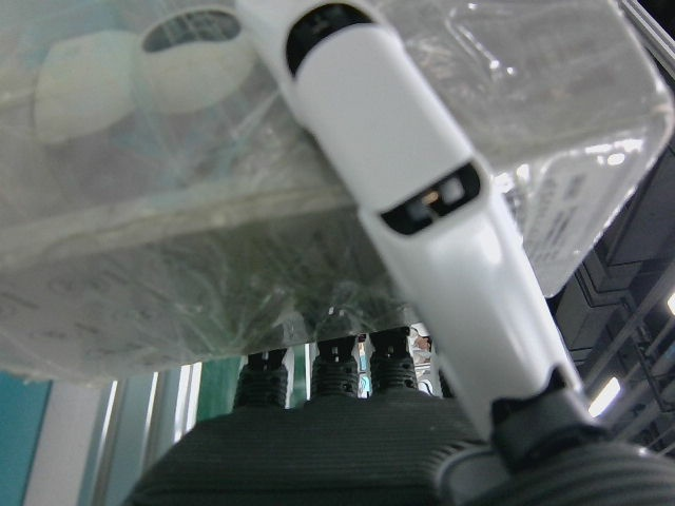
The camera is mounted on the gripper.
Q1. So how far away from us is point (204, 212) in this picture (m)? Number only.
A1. 0.105

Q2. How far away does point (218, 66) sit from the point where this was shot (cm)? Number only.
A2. 11.4

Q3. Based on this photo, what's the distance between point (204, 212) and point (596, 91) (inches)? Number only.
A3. 3.5

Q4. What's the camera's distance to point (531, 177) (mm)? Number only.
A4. 111

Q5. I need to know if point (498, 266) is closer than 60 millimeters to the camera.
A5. no

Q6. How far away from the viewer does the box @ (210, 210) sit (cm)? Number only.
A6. 10.4

